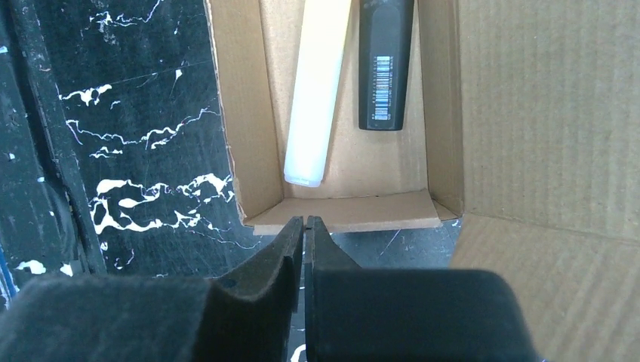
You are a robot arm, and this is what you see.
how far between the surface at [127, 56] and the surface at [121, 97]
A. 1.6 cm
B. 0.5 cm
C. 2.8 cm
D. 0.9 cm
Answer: C. 2.8 cm
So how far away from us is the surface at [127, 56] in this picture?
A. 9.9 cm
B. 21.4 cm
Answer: B. 21.4 cm
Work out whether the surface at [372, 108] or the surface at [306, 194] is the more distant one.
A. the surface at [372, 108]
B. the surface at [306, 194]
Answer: B. the surface at [306, 194]
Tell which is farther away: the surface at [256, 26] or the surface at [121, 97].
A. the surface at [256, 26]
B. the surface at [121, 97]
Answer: B. the surface at [121, 97]
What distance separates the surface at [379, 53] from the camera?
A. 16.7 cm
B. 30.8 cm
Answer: A. 16.7 cm
